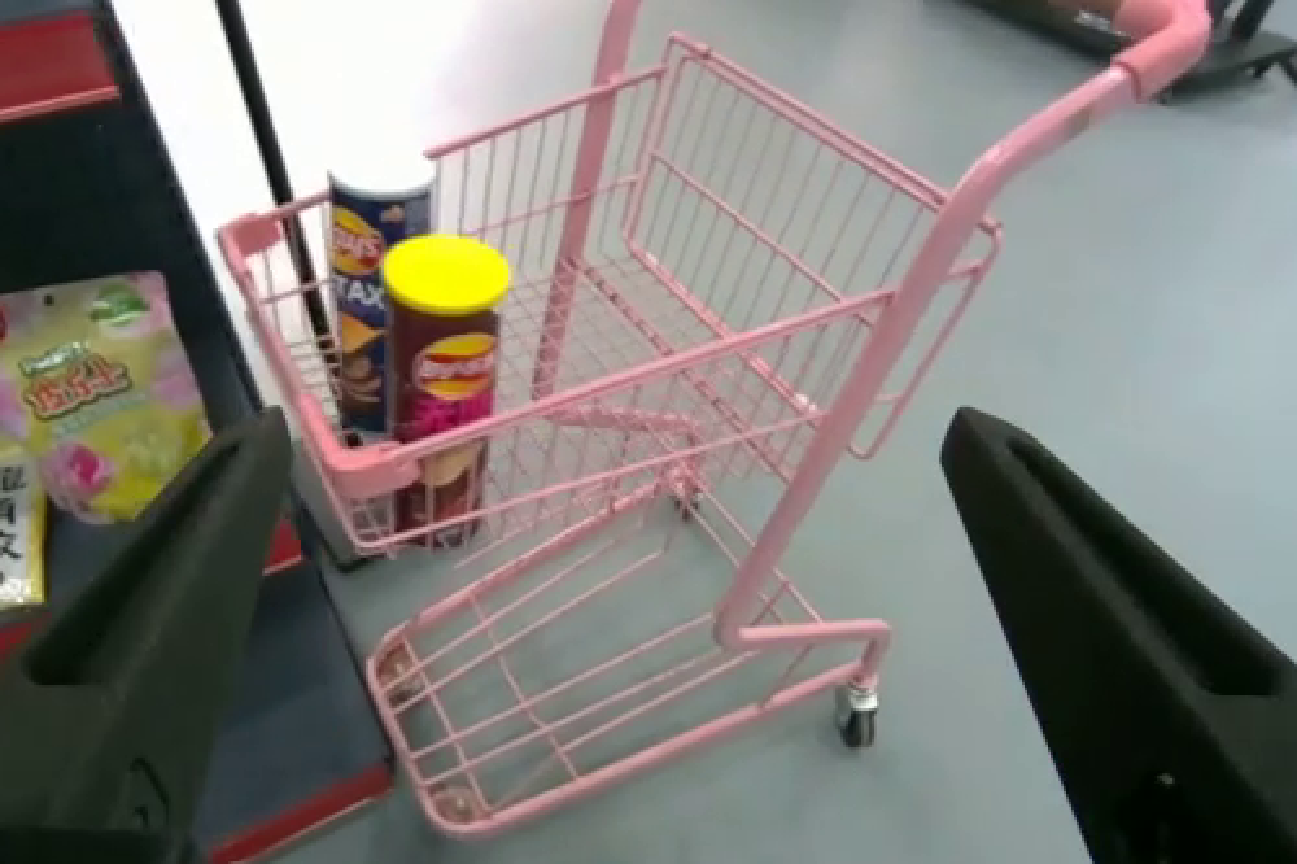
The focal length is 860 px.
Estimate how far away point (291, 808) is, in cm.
99.2
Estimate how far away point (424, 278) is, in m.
0.456
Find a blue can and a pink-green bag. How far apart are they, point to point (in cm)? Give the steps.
Blue can: at (369, 234), depth: about 55.6 cm
Pink-green bag: at (84, 390), depth: about 67.7 cm
Difference in the image plane: about 26.4 cm
Depth difference = 67.7 - 55.6 = 12.1 cm
Straight-line distance = sqrt(difference in the image plane^2 + depth difference^2) = sqrt(26.4^2 + 12.1^2) = 29.0 cm
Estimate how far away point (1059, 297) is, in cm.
183.3
